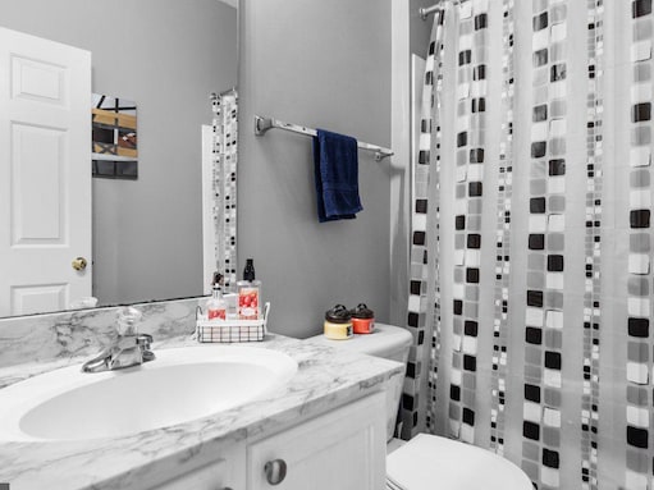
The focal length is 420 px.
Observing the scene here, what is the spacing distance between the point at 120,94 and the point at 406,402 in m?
1.65

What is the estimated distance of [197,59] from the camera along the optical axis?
1.24 m

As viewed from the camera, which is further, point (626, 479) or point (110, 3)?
point (626, 479)

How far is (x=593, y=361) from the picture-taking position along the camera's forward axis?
1499 mm

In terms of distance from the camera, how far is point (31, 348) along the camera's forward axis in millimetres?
946

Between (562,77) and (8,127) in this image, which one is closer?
(8,127)

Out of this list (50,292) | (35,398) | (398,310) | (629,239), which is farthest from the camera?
(398,310)

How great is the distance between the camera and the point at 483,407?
1743 mm

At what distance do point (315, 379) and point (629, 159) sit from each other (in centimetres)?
134

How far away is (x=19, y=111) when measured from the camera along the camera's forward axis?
91 centimetres

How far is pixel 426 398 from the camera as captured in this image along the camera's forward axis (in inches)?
75.8

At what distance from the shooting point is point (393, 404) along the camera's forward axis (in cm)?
156

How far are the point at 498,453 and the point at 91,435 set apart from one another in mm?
1488

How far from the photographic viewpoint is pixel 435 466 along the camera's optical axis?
4.24 feet

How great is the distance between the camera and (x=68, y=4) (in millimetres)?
963

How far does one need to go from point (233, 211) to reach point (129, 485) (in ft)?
2.96

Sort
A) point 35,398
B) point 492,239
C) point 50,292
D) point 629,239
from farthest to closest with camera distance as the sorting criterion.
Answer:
point 492,239
point 629,239
point 50,292
point 35,398

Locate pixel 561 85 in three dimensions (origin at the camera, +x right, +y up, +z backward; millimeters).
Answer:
(869, 594, -1547)

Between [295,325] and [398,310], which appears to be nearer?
[295,325]

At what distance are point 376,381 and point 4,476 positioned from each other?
1.95 feet

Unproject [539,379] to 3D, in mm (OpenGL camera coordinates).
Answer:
(796, -502, -1601)

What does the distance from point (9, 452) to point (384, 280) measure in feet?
5.25

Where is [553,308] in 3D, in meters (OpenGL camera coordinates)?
(0.84, -0.23, -1.57)
